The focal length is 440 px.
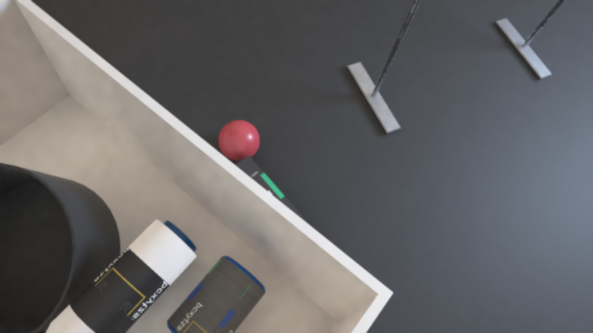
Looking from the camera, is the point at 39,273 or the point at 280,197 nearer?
the point at 39,273

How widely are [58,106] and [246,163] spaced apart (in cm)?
34.2

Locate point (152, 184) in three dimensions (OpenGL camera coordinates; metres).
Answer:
(-0.229, -0.029, -0.706)

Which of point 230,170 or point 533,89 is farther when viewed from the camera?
point 533,89

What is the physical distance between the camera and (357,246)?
0.702 m

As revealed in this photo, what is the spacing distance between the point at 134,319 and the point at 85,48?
329 mm

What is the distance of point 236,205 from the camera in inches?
22.24

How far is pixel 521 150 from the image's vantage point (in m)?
0.821

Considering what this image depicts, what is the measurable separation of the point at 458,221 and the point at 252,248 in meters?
0.347

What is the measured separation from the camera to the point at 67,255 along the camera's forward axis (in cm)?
57.0

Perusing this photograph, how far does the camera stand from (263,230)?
1.865 ft

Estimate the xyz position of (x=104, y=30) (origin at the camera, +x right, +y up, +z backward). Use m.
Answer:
(-0.360, 0.257, -0.833)

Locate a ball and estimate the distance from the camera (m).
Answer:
(239, 140), 0.691 m

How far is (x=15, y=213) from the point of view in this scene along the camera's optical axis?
58.0cm

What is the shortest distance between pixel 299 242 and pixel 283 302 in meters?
0.184

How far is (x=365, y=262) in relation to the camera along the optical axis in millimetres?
693

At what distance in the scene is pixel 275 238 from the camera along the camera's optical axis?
556mm
